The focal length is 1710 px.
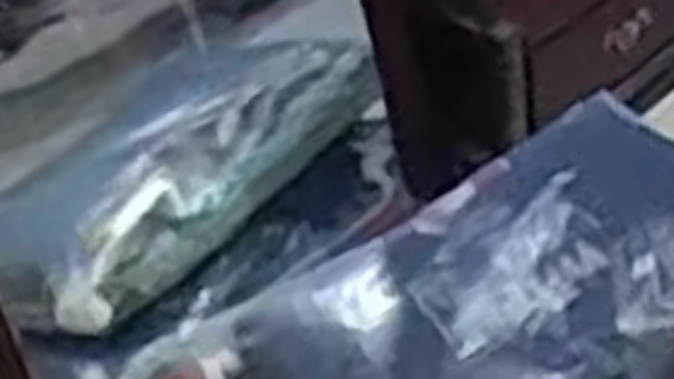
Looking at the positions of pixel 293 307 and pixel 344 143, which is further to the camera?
pixel 344 143

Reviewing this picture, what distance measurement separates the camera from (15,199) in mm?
1839

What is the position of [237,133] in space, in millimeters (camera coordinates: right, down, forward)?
(-107, -60, 1876)

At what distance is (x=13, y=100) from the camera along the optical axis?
2827 mm

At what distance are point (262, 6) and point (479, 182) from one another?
3.998ft

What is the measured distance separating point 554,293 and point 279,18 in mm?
1321

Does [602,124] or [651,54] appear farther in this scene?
[651,54]

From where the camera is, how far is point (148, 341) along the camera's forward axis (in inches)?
69.38

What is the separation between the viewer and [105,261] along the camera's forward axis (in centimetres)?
173.3

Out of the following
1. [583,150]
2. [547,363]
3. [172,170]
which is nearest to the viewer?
[547,363]

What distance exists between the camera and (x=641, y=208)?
1559 mm

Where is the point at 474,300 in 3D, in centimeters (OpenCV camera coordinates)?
(12.3, 9.9, 152.2)

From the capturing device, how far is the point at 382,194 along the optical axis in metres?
1.964

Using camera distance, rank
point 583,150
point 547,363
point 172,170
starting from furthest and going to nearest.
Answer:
point 172,170
point 583,150
point 547,363

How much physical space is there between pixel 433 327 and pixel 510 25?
0.412 meters

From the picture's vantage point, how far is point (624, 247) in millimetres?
1526

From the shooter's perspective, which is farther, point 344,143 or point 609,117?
point 344,143

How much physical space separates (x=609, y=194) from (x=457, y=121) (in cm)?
22.0

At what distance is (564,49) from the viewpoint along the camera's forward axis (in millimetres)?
1815

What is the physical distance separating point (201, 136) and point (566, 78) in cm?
39.8

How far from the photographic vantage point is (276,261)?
6.072 ft

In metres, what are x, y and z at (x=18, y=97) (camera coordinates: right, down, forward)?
(-0.513, -0.147, 2.831)

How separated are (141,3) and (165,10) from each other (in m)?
0.046
